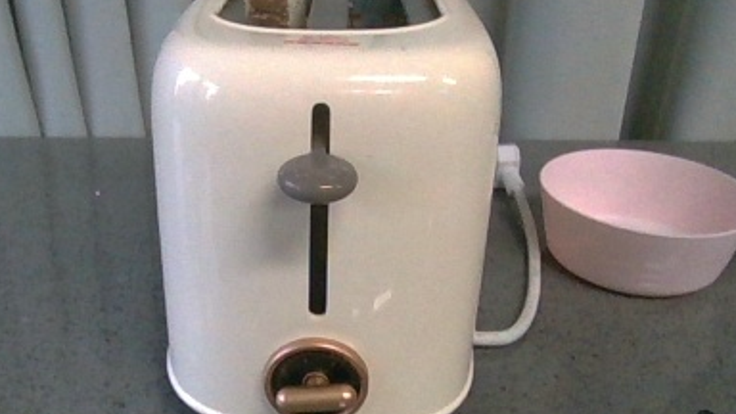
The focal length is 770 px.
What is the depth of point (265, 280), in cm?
26.9
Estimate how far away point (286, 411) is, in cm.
28.0
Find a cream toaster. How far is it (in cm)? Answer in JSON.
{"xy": [324, 152], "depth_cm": 24.3}
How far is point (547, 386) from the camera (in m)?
0.349
